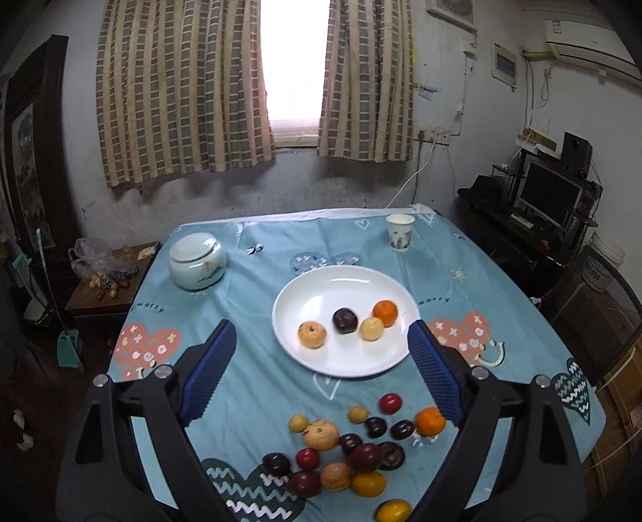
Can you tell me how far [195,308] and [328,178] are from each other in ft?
3.055

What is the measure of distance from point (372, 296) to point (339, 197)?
859 mm

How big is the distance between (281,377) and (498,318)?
0.439m

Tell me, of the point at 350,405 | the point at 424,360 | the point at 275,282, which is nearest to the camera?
the point at 424,360

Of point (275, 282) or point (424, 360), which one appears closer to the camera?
point (424, 360)

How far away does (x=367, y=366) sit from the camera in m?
0.343

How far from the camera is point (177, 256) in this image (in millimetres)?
447

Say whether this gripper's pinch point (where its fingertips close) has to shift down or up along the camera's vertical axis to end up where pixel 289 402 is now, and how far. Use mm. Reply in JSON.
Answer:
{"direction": "down", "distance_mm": 172}

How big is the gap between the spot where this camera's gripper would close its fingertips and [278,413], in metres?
0.246

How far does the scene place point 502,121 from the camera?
1.079m

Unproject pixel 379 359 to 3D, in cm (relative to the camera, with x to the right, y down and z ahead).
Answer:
(9.2, 16.4, 35.4)

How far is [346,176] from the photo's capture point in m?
1.186

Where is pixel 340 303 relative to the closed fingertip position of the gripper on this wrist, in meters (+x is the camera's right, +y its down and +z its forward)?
(0.038, 0.058, 0.327)

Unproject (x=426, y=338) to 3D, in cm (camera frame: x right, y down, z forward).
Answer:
(4.5, 3.6, 9.4)

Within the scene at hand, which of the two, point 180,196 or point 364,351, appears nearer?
point 364,351

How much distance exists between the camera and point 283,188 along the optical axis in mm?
1165

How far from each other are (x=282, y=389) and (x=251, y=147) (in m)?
0.906

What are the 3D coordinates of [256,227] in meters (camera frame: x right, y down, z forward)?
(-0.185, -0.078, 0.686)

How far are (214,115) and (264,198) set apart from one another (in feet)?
1.609

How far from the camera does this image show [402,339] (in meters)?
0.379

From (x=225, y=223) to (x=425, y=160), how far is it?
1062 millimetres

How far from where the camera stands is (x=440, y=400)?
0.239 ft

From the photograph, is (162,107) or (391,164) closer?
(162,107)

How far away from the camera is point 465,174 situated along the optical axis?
1262 millimetres

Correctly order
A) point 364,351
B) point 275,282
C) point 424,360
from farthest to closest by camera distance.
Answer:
point 275,282 → point 364,351 → point 424,360

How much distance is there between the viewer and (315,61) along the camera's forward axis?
2.744 ft

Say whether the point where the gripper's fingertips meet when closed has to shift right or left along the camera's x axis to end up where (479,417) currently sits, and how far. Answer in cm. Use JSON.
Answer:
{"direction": "right", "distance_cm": 4.7}
